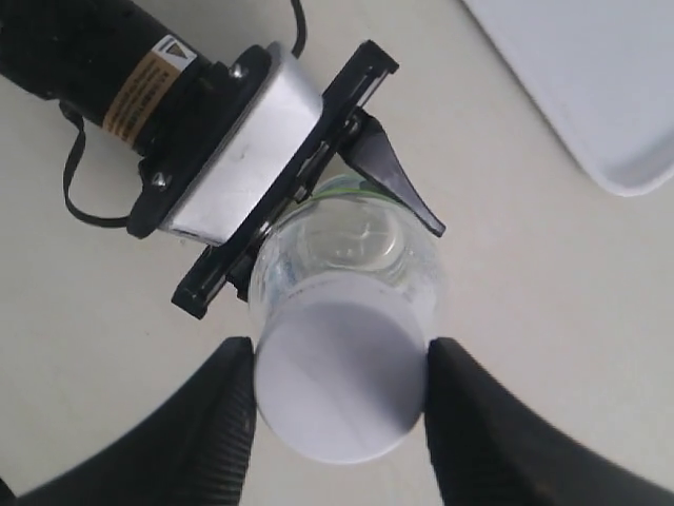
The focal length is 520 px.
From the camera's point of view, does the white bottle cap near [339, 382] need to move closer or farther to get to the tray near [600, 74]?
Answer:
farther
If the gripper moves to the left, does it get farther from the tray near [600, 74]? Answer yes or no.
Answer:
yes
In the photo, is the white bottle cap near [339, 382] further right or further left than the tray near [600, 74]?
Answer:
left
